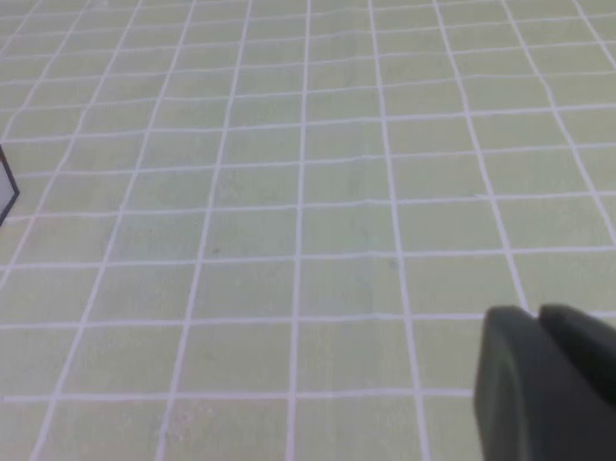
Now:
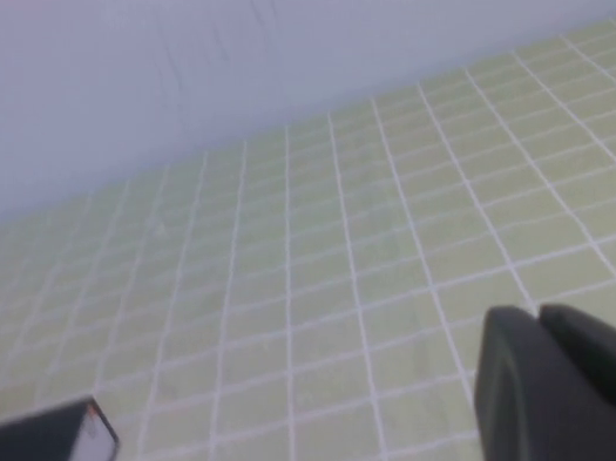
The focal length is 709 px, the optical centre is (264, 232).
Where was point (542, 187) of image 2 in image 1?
[518, 47]
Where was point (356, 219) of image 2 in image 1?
[318, 39]
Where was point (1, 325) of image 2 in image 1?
out of view
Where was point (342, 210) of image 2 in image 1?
[305, 27]
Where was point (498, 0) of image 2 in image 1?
out of view
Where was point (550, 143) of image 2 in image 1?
[536, 9]
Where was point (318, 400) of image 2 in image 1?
[242, 197]
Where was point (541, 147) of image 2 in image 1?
[526, 10]
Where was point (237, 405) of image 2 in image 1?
[155, 186]
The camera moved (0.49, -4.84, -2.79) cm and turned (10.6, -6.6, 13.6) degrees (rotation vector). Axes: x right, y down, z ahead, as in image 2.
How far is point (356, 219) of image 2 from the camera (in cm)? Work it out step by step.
Match in image 1: (318, 39)
Lens distortion: small
With the camera's turn undone = (318, 39) rotated by (-10.6, 6.6, -13.6) degrees = (367, 156)
Shift in y = 156 - 219 = -63 px
Pixels from centre = 156 - 232 = -76 px
Depth = (focal length · move down - pixels from centre · move ahead) / shift = (709 · (-4.84) - (-76) · (-2.79)) / (-63) = (-3431.56 - 212.04) / (-63) = -3643.6 / (-63) = 57.8 cm
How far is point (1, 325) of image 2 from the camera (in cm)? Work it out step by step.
Match in image 1: out of view, so can't triangulate
Depth ≈ 65.3 cm
